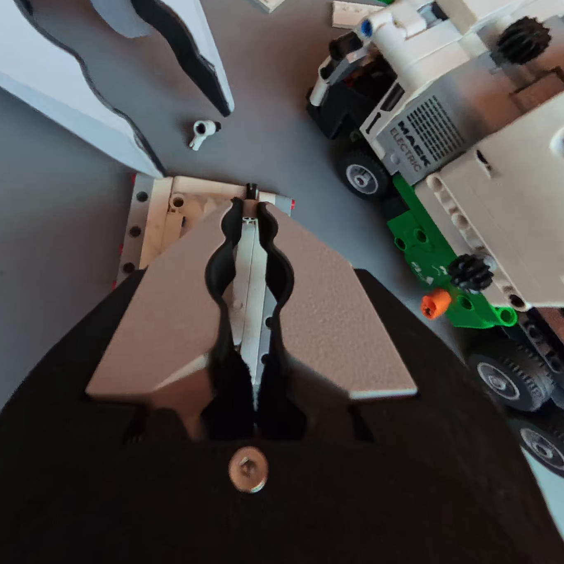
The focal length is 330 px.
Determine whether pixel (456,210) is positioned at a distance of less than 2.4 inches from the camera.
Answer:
no
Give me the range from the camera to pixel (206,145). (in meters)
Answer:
0.161 meters from the camera.
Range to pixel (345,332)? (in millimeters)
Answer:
Somewhere near 80 millimeters.
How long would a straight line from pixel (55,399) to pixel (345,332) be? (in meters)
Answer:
~0.061 meters
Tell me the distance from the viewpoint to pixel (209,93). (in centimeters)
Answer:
That's 13.1 centimeters.
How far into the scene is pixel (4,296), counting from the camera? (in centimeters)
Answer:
The camera is 13.8 centimeters from pixel (4,296).
